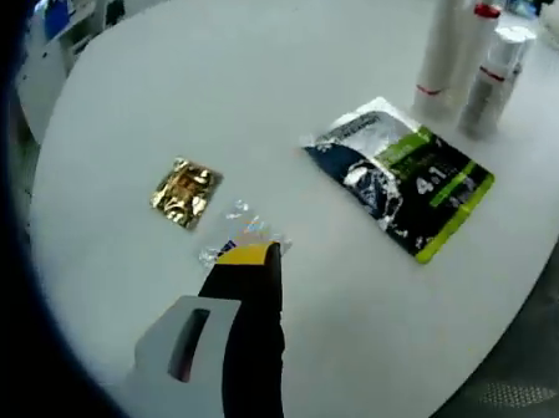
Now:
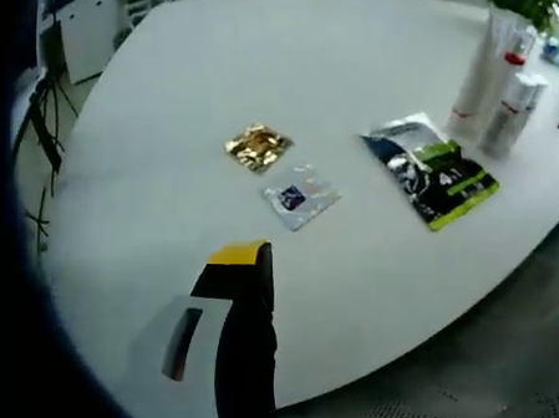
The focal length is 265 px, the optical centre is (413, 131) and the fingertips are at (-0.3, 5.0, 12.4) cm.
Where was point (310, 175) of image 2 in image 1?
[248, 221]
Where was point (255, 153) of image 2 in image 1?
[183, 202]
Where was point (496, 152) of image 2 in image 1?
[480, 133]
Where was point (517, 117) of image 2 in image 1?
[503, 86]
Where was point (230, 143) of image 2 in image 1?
[156, 195]
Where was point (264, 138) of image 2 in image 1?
[189, 178]
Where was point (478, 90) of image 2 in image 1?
[447, 57]
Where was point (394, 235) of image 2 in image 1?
[365, 280]
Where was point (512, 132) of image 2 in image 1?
[497, 105]
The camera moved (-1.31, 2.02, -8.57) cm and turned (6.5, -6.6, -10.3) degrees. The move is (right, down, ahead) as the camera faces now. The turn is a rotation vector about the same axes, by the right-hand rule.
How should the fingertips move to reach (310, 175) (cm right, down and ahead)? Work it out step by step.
Match in image 1: (248, 221)
Lens distortion: too large to triangulate
Estimated depth ≈ 26.2 cm
Right of the camera ≈ -11.0 cm
Down from the camera ≈ 4.7 cm
Offset = (right, down, depth) − fingertips = (-11.0, 4.7, 26.2) − (-0.3, 5.0, 12.4) = (-10.7, -0.3, 13.8) cm
Between the fingers? no
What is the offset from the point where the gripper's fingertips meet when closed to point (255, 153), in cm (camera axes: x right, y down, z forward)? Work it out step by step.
Match in image 1: (183, 202)
Lens distortion: too large to triangulate
Estimated depth ≈ 26.0 cm
Right of the camera ≈ -17.9 cm
Down from the camera ≈ 2.5 cm
Offset = (right, down, depth) − fingertips = (-17.9, 2.5, 26.0) − (-0.3, 5.0, 12.4) = (-17.6, -2.5, 13.6) cm
Between the fingers? no
